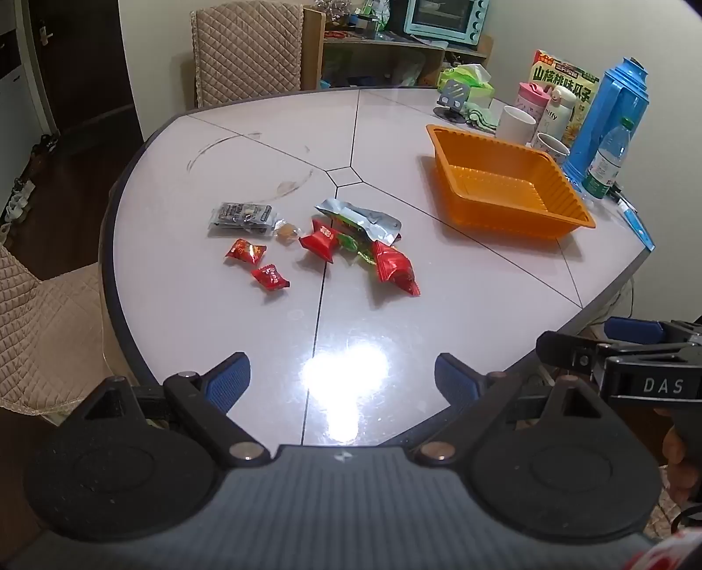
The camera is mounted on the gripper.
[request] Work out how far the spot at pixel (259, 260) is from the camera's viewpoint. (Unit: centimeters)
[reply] 37 centimeters.
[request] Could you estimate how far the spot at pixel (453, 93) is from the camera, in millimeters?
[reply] 661 millimeters.
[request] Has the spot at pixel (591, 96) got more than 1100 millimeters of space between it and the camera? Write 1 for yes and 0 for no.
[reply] 0
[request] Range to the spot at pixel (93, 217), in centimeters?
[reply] 135 centimeters.
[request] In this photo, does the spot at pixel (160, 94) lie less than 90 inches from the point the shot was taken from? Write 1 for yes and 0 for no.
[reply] 1
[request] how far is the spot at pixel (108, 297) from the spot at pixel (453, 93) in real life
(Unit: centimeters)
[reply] 79 centimeters.
